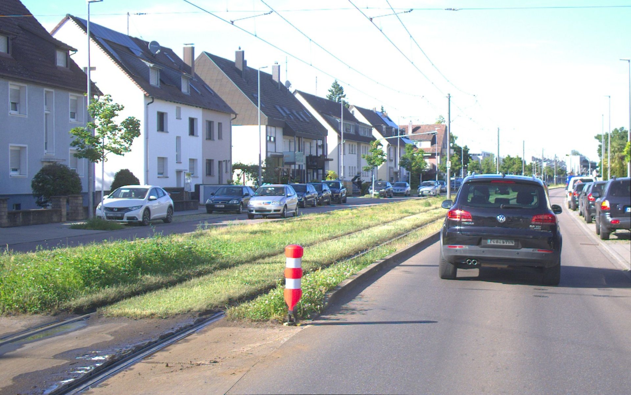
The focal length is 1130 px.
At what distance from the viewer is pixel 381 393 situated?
8.17m

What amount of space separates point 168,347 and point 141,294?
4172mm

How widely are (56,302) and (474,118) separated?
2547 inches

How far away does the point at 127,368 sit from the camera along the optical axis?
909 cm

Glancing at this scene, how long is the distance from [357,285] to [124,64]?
5531 cm

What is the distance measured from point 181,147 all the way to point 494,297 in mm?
59435

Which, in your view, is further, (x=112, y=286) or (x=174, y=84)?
(x=174, y=84)

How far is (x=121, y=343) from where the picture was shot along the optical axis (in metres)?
10.4

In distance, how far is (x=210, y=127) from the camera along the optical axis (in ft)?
261

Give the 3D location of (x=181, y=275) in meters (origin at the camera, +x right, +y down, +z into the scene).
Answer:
(-1.92, 1.18, 16.37)

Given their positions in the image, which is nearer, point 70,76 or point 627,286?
point 627,286

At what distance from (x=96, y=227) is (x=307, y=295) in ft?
84.8

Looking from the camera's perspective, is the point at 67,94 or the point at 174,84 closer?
the point at 67,94

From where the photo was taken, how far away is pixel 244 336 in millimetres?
11001

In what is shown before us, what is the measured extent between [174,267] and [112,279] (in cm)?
238

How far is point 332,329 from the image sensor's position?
37.7ft

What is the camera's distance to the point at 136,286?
577 inches

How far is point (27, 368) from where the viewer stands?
29.4 ft

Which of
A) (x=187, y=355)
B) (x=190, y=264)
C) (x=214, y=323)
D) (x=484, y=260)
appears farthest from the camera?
(x=190, y=264)

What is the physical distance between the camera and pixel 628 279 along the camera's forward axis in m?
19.5

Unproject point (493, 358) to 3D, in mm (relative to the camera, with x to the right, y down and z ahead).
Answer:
(1597, 1451, 9969)

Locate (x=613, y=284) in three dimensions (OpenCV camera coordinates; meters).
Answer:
(4.82, 1.46, 18.09)

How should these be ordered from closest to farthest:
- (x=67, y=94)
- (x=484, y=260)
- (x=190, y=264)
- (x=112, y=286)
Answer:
(x=112, y=286)
(x=484, y=260)
(x=190, y=264)
(x=67, y=94)
